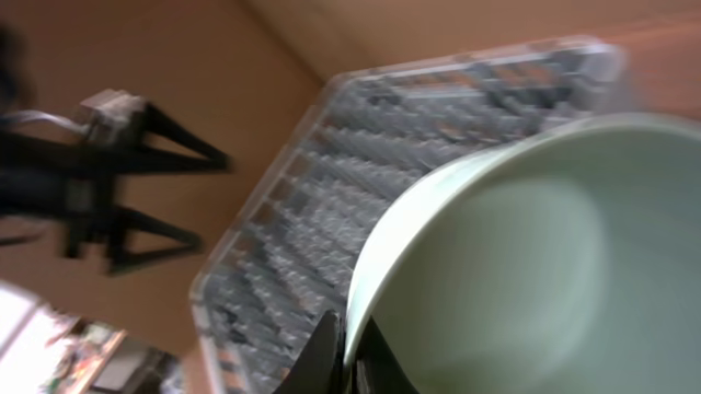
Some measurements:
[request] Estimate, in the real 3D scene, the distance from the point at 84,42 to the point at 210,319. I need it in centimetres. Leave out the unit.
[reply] 48.4
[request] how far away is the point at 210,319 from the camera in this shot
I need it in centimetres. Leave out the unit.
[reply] 56.7
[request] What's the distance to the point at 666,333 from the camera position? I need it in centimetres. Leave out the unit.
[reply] 10.4
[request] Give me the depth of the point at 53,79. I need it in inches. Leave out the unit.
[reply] 21.5
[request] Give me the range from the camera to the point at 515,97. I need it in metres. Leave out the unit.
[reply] 0.411
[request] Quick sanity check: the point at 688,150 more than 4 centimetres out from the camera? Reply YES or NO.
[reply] YES
